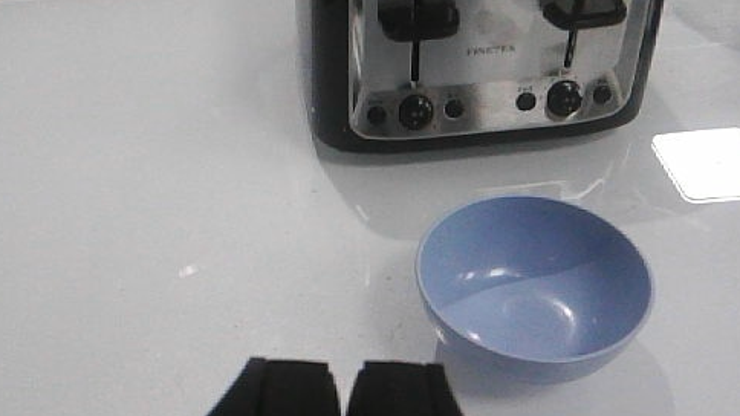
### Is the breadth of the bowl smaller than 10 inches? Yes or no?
yes

